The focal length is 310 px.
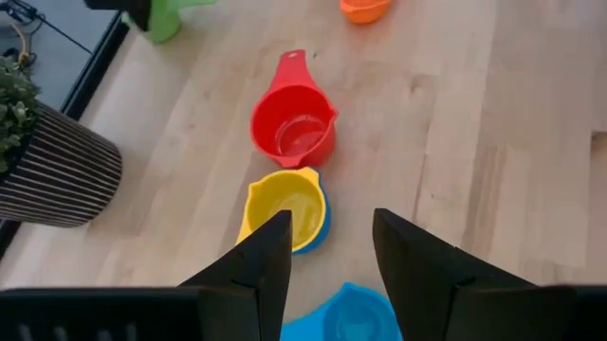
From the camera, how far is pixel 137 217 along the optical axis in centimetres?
37.1

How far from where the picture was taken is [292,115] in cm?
34.0

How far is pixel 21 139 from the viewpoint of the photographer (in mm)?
283

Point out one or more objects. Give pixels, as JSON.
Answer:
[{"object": "yellow cup", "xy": [287, 205]}]

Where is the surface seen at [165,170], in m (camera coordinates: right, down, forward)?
(-0.177, -0.004, 0.385)

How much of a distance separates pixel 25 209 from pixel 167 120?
18.0 centimetres

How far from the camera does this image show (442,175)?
0.301m

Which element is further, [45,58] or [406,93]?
[45,58]

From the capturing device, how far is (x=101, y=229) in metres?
0.378

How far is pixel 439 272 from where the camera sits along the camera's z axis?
0.208 ft

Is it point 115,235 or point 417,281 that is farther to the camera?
point 115,235

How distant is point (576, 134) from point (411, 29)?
0.205 metres

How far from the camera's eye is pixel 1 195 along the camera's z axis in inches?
11.34

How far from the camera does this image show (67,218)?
364mm

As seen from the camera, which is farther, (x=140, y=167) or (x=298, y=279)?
(x=140, y=167)

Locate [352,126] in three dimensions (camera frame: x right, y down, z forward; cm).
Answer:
(5.2, -5.3, 34.4)

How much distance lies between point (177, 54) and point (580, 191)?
1.666ft

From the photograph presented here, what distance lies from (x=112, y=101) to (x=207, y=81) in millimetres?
156
